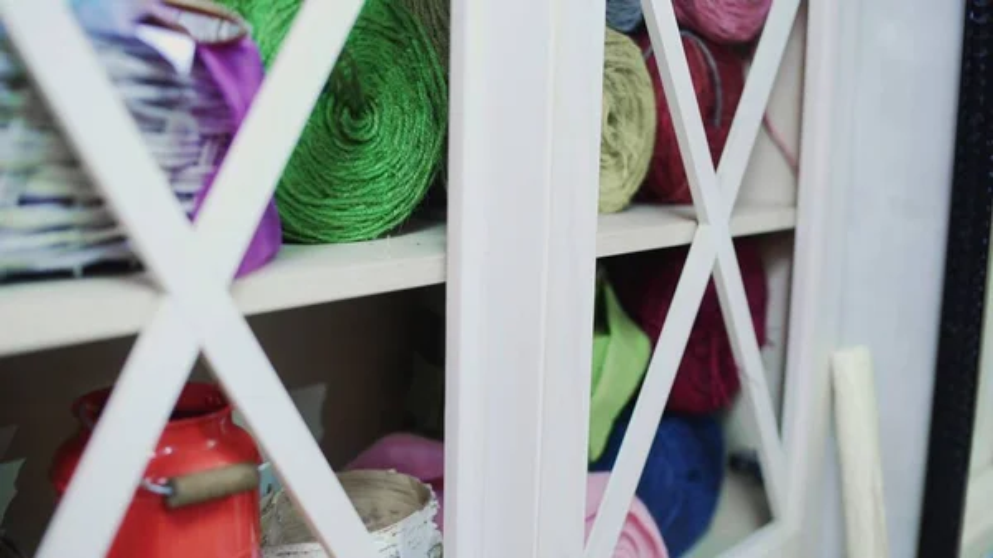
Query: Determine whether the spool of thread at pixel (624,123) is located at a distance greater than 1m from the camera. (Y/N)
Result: Y
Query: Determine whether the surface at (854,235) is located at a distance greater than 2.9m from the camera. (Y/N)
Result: N
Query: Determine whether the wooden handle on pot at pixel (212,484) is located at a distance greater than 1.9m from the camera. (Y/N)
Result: N
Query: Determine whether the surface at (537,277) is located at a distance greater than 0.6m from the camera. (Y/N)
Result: Y
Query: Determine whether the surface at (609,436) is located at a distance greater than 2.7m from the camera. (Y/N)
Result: N
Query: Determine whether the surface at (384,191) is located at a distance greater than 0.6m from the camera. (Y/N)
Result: Y
